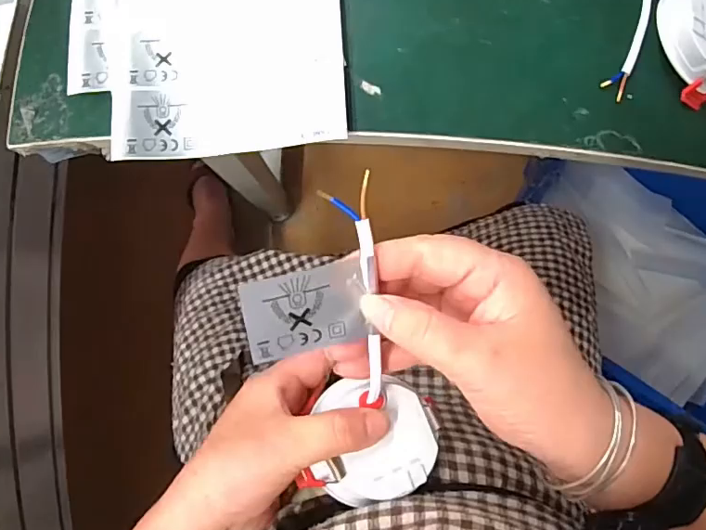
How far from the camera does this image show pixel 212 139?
29.5 centimetres

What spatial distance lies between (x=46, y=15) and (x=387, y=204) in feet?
2.764

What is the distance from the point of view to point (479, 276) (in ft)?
0.760

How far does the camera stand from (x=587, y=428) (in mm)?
218

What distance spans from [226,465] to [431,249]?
138 mm

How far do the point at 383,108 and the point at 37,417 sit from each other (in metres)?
0.351

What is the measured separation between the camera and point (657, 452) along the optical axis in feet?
0.742

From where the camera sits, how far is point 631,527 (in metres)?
0.238

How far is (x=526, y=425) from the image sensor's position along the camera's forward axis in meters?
0.218

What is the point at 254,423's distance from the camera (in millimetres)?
267

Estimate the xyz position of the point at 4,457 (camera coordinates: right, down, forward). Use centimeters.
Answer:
(-25.1, 13.1, 33.5)

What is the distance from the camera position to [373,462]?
275mm

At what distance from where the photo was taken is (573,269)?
0.558 m

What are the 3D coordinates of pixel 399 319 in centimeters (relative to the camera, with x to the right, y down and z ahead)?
(1.9, 2.2, 23.0)

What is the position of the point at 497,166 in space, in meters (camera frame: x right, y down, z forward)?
(0.271, -0.189, 1.042)

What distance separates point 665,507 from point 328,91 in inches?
10.82
